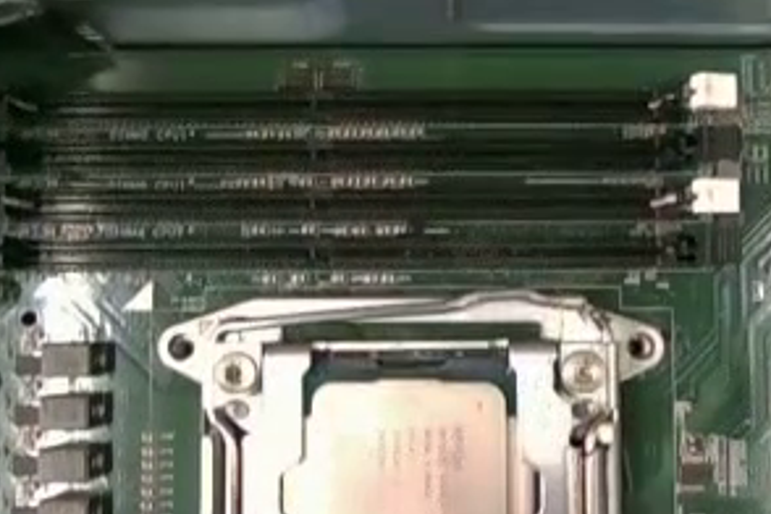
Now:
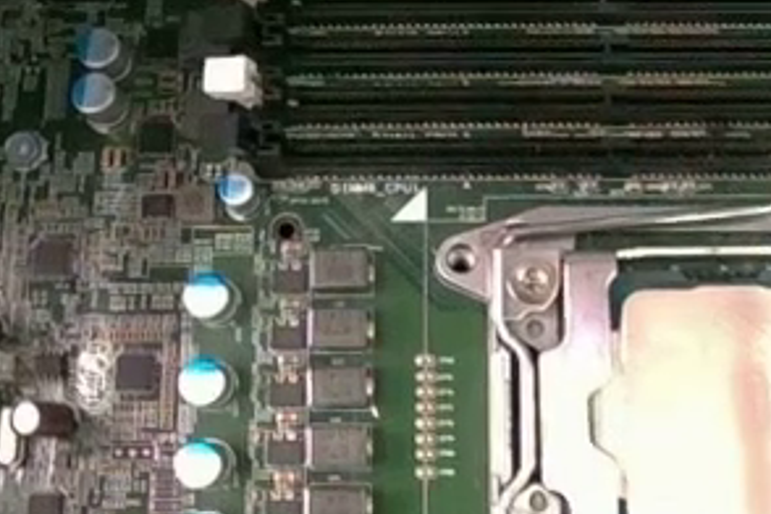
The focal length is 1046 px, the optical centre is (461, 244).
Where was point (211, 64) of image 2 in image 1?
out of view
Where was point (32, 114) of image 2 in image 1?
out of view
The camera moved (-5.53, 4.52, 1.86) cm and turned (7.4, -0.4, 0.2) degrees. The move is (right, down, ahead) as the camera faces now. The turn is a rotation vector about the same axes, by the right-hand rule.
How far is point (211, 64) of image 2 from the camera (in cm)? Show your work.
Same point in image 1: out of view, so can't triangulate
Estimated depth ~ 17.9 cm
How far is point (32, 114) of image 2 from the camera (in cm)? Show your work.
Same point in image 1: out of view, so can't triangulate
Estimated depth ~ 19.6 cm
